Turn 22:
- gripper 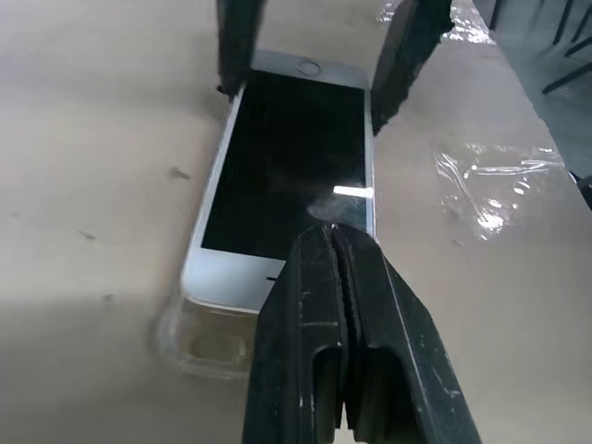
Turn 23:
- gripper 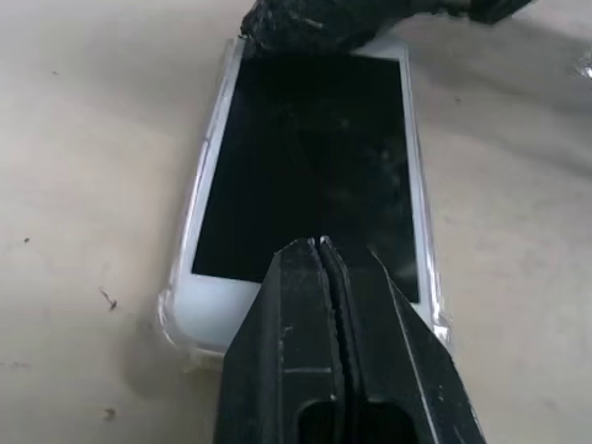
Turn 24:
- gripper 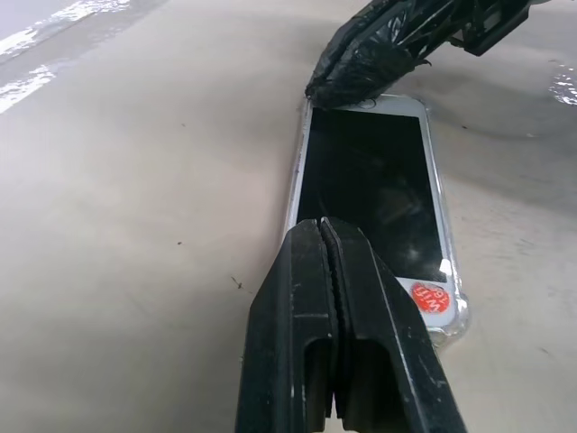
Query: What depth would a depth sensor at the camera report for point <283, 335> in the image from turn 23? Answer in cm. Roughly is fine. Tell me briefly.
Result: Estimated at 6 centimeters.
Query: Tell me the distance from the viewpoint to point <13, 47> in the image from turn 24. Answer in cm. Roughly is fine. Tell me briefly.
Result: Around 20 centimeters.
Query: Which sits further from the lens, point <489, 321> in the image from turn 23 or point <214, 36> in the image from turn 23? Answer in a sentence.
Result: Point <214, 36> in the image from turn 23 is the more distant one.
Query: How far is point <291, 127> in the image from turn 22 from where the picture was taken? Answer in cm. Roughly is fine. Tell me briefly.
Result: Close to 13 centimeters.
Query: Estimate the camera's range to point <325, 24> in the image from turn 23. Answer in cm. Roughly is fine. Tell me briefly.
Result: Looks like 14 centimeters.
